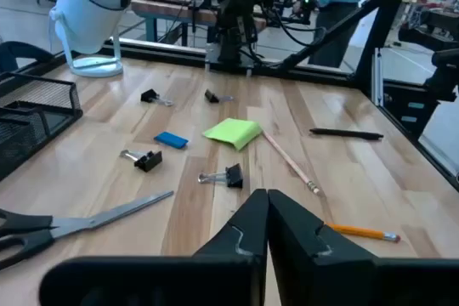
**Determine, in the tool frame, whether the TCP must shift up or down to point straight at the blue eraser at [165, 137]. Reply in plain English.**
For pointing at the blue eraser at [165, 137], the required vertical shift in the gripper's frame is down.

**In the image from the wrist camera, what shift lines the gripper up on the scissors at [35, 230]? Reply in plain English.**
The offset is 20.8 cm left and 9.7 cm down.

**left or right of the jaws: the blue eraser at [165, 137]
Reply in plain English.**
Hmm, left.

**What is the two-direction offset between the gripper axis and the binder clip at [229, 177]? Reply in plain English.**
The in-plane displacement from the gripper axis to the binder clip at [229, 177] amounts to 3.4 cm left and 9.3 cm down.

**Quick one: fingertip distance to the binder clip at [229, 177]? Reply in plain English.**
My estimate: 24.8 cm.

